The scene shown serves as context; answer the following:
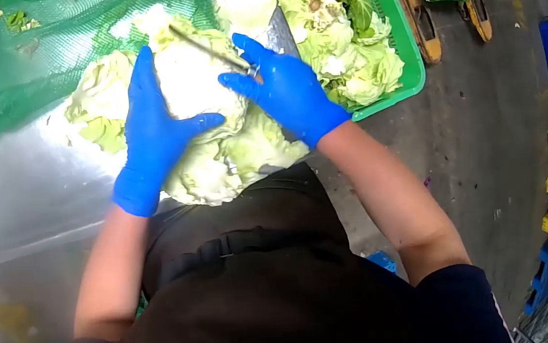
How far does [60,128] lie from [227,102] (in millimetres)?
326

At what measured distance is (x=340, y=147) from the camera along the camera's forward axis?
0.34 metres

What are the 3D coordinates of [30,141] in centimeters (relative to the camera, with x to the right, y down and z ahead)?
(-44.8, -4.8, 41.8)

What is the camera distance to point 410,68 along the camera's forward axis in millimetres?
764

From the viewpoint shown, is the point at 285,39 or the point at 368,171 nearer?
the point at 368,171

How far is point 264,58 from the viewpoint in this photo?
13.13 inches

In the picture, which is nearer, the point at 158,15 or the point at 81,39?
the point at 158,15

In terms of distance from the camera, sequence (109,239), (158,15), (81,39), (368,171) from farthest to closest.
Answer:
(81,39) → (158,15) → (368,171) → (109,239)

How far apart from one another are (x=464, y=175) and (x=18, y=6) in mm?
2113

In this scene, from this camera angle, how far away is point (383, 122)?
4.715 ft

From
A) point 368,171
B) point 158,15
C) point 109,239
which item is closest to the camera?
point 109,239

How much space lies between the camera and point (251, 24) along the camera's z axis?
45.1cm

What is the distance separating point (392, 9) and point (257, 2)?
505mm

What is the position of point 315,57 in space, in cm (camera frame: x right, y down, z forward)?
(9.9, -25.5, 64.0)

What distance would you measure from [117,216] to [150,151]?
0.08 meters

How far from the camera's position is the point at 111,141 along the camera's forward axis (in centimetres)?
39.0

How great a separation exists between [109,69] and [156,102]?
0.395 ft

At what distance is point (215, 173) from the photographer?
0.42m

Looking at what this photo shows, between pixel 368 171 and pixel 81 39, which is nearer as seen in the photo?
pixel 368 171

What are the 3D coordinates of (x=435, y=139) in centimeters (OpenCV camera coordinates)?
(87.1, -15.1, 143.4)

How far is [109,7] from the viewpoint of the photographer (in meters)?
0.40

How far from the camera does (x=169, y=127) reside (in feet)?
1.06

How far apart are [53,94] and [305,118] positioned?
0.40 meters
